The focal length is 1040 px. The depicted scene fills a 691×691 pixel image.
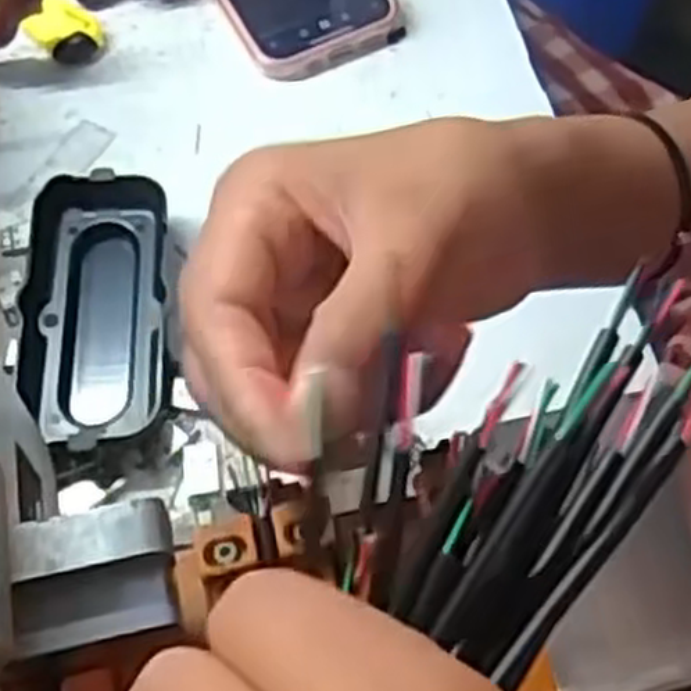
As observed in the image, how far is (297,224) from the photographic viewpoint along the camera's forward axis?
24.4cm

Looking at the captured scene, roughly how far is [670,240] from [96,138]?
25.4cm

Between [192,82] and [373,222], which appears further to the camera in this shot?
[192,82]

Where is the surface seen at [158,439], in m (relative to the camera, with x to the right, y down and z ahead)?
(-0.068, 0.032, 0.396)

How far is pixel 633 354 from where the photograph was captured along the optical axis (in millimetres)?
201

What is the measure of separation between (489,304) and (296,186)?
0.212 ft

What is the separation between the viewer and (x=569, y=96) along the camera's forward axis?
591 mm

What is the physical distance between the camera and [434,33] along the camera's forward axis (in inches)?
19.28

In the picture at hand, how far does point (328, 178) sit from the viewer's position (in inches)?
9.78

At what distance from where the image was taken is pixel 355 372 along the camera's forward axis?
21.6 cm

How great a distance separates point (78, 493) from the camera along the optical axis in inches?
15.25

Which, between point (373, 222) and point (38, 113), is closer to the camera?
point (373, 222)

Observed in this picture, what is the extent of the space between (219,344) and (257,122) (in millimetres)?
257

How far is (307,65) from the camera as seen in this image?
1.539 feet

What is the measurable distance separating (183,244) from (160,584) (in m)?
0.234

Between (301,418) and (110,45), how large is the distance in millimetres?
319

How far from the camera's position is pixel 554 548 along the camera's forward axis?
0.193 meters

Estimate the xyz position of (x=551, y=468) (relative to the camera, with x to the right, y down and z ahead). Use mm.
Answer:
(38, 21, 198)

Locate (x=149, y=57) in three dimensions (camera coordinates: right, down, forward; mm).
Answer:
(-92, -134, 471)

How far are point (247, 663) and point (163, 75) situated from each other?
0.347 meters
